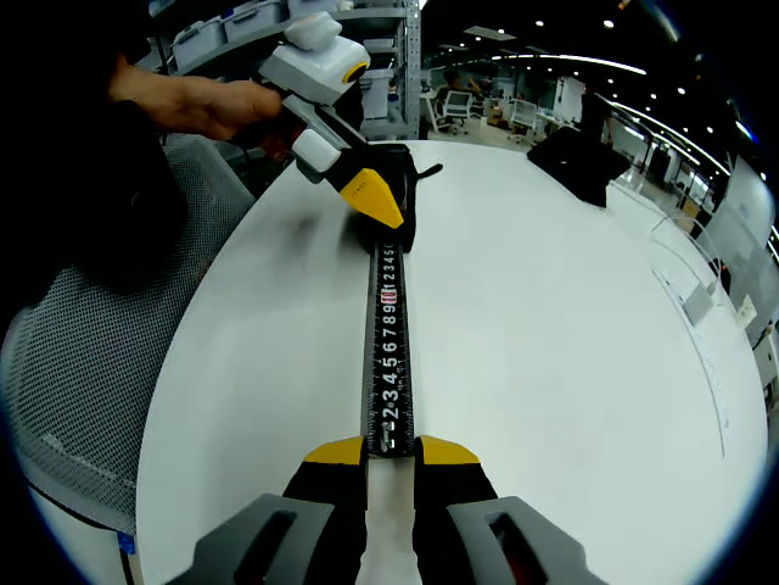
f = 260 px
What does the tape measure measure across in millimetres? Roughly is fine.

23

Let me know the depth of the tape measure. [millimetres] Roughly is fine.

113

